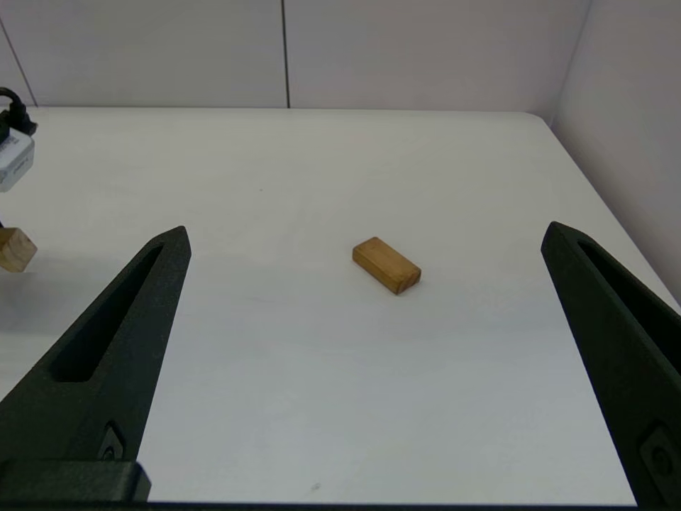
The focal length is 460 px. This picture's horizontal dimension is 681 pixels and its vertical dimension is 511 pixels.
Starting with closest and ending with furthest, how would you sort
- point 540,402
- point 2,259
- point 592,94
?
point 540,402
point 2,259
point 592,94

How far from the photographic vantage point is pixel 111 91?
64.7cm

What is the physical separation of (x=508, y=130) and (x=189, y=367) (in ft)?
1.77

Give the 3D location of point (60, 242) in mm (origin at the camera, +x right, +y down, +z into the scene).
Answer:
(-275, -13, 437)

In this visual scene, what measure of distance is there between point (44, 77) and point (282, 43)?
1.140 ft

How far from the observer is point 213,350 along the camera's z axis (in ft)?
1.11

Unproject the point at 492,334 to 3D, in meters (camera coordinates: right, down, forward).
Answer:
(0.117, 0.061, 0.357)

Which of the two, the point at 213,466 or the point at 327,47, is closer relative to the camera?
the point at 213,466

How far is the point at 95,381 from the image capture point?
7.2cm

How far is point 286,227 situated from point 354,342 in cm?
16.2

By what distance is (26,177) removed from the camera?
53.4 centimetres

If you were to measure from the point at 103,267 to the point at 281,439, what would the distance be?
242 millimetres

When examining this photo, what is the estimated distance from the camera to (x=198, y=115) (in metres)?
0.68

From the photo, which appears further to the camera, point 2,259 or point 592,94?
point 592,94

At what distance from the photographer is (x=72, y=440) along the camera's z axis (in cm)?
6.3

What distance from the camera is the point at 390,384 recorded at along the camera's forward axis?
1.050 feet

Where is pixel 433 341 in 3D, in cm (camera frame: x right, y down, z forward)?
(7.0, 6.6, 35.1)

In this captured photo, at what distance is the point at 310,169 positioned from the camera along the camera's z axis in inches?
21.86

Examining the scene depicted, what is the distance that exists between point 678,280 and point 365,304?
28.7 centimetres

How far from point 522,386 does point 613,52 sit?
42.4cm

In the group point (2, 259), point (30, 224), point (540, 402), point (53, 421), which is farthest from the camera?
point (30, 224)

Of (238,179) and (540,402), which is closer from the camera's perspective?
(540,402)

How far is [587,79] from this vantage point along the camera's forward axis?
58.2 cm
